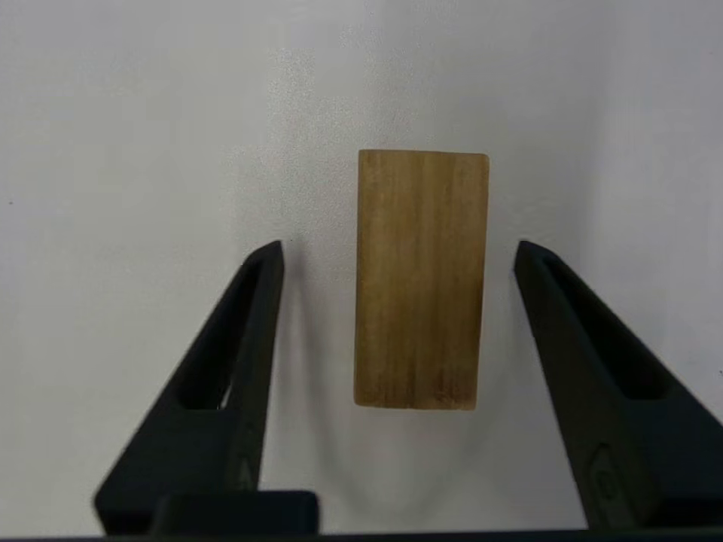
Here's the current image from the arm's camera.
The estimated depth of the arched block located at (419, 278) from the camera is 10.6 centimeters.
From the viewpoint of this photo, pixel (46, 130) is 13.2 centimeters away.
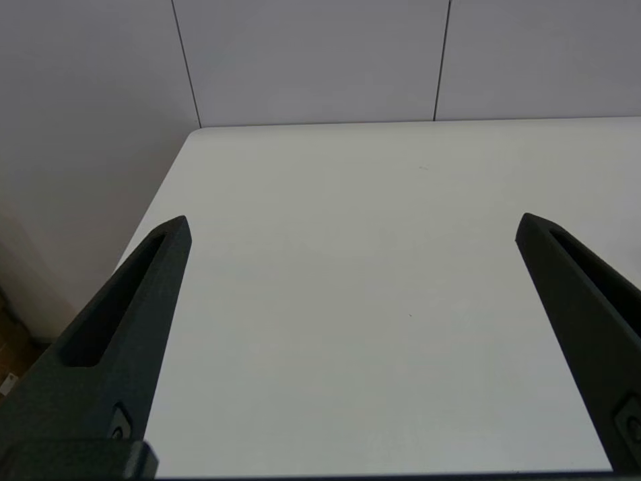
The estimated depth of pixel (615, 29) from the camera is 64.4 centimeters.
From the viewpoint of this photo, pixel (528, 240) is 11.9 centimeters away.
